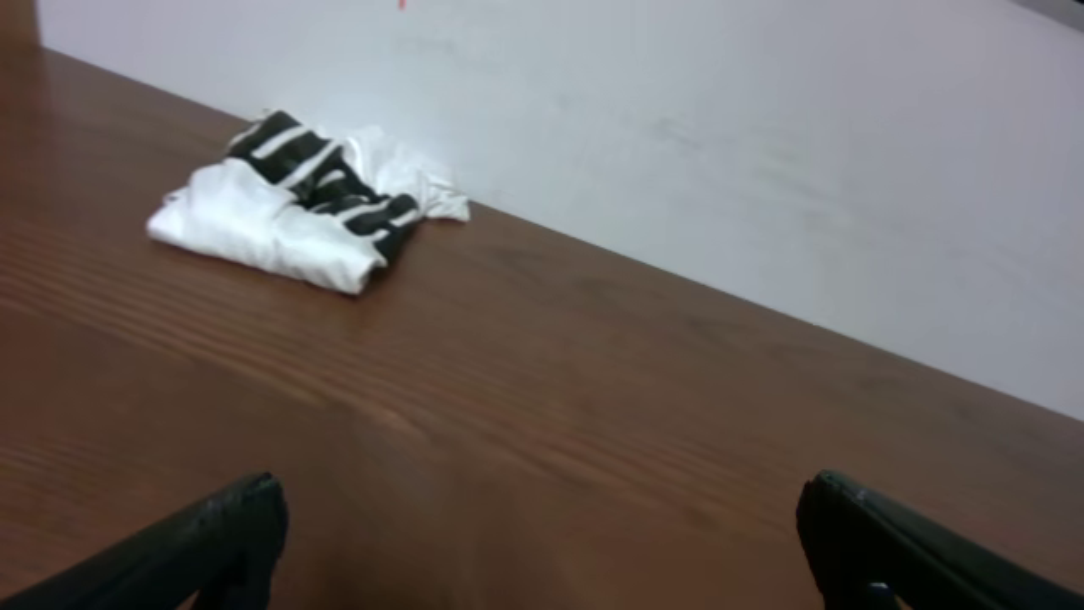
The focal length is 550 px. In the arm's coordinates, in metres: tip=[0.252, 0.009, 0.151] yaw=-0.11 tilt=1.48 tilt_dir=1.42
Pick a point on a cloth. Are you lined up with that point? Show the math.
Cloth: pixel (283, 210)
Going straight down, the gripper lands: below the image
Gap right in the image ≈ -0.151 m
Gap up in the image ≈ 0.305 m
Image right, in the arm's axes = (cos(yaw), sin(yaw)) = (cos(-0.11), sin(-0.11)) = (0.994, -0.110)
Image up, in the arm's axes = (-sin(yaw), cos(yaw)) = (0.110, 0.994)
Move = gap right × image right + gap up × image up = -0.151 × (0.994, -0.110) + 0.305 × (0.110, 0.994) = (-0.117, 0.320) m
New position = tip + move = (0.252, 0.009) + (-0.117, 0.320) = (0.135, 0.329) m
Distance to move = √((-0.117)² + 0.320²) = 0.341 m
Lined up (within 0.02 m)? 0.341 ≥ 0.02, so no
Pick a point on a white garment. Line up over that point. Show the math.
White garment: pixel (234, 219)
Going straight down, the gripper lands: below the image
Gap right in the image ≈ -0.175 m
Gap up in the image ≈ 0.284 m
Image right, in the arm's axes = (cos(yaw), sin(yaw)) = (cos(-0.11), sin(-0.11)) = (0.994, -0.110)
Image up, in the arm's axes = (-sin(yaw), cos(yaw)) = (0.110, 0.994)
Move = gap right × image right + gap up × image up = -0.175 × (0.994, -0.110) + 0.284 × (0.110, 0.994) = (-0.143, 0.302) m
New position = tip + move = (0.252, 0.009) + (-0.143, 0.302) = (0.109, 0.311) m
Distance to move = √((-0.143)² + 0.302²) = 0.334 m
Already lined up (within 0.02 m)? 0.334 ≥ 0.02, so no
